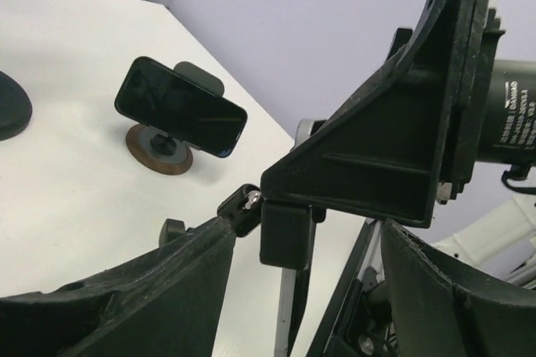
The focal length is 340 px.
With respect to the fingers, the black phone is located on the left.
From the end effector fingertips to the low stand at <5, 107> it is 383 mm.
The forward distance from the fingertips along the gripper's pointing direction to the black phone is 254 mm.
